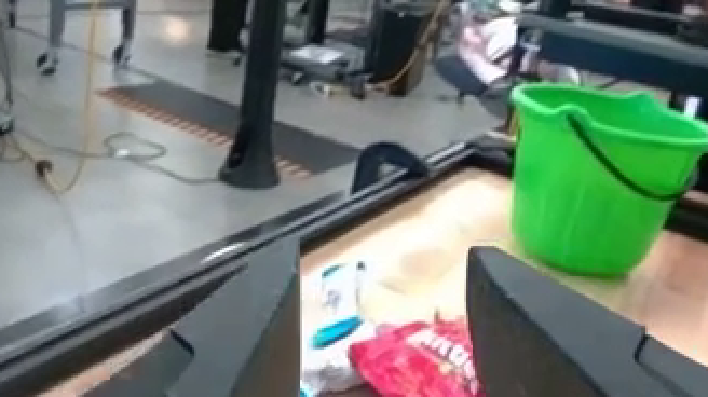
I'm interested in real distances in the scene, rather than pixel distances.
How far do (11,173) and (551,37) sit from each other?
2.241 m

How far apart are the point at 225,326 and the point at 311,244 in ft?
1.565

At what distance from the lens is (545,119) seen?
1.794 ft

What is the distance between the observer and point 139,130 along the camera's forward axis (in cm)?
333.3

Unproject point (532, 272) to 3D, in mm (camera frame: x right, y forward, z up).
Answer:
(24, 96, -10)

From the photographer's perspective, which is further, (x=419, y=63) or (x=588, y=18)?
(x=419, y=63)

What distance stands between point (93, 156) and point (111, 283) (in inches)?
41.31

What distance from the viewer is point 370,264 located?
1.795 ft

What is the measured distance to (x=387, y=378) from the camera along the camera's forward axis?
0.386 metres

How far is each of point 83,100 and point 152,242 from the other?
1624 mm

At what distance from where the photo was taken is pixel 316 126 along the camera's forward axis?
3.854m

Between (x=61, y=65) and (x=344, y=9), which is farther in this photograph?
(x=344, y=9)

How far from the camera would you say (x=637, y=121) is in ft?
2.131

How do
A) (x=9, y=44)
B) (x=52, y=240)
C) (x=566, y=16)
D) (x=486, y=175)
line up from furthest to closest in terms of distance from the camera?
(x=9, y=44) → (x=52, y=240) → (x=566, y=16) → (x=486, y=175)

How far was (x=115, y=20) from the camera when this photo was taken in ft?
15.419

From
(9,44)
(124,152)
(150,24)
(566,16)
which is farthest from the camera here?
(150,24)

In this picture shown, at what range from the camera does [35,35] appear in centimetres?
429.5

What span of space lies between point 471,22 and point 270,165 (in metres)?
1.234

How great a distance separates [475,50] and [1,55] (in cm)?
250.2

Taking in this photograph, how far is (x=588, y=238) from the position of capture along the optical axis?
56.9cm

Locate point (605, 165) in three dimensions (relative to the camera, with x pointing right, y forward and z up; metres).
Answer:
(0.184, 0.519, 0.025)

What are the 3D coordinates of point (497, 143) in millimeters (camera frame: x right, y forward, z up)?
(176, 868, 69)

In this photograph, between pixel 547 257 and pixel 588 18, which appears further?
pixel 588 18
